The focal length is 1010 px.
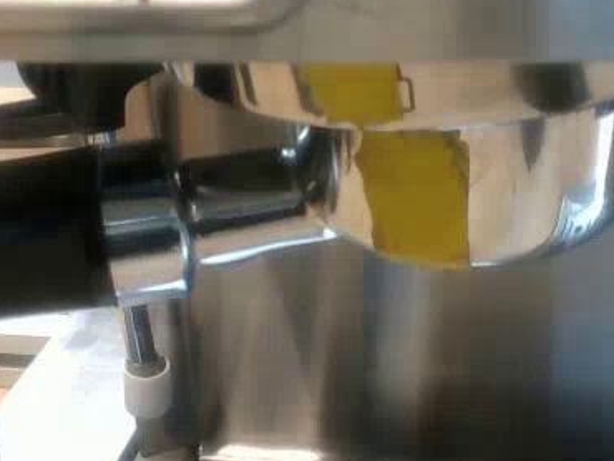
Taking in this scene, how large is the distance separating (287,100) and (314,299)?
0.137m

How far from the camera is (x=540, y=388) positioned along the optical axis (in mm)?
258

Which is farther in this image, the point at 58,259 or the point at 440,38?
the point at 58,259

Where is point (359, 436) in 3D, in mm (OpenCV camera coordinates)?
(15, 57, 282)

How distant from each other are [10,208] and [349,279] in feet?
0.324

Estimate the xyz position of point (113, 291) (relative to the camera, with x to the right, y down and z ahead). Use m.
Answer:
(-0.034, 0.011, 0.185)

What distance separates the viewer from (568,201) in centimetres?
15.6

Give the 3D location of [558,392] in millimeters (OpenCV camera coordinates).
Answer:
(64, 41, 257)

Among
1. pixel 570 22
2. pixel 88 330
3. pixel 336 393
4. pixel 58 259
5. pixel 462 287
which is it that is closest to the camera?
pixel 570 22

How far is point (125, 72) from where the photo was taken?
23.1 cm

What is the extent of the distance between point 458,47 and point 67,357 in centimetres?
27.6

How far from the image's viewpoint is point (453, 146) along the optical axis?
0.486 feet

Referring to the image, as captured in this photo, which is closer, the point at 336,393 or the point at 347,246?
the point at 347,246

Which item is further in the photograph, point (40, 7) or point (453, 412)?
point (453, 412)

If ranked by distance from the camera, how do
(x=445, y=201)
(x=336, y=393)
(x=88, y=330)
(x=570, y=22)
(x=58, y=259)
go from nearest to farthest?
1. (x=570, y=22)
2. (x=445, y=201)
3. (x=58, y=259)
4. (x=336, y=393)
5. (x=88, y=330)

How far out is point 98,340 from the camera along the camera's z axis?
0.359 metres

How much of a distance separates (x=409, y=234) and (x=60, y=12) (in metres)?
0.070

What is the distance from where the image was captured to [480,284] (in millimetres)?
246

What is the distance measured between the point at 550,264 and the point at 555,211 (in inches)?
3.37

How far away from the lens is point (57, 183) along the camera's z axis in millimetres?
182

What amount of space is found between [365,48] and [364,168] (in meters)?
0.055

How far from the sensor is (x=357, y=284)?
0.255 meters

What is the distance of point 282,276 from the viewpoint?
0.850 feet
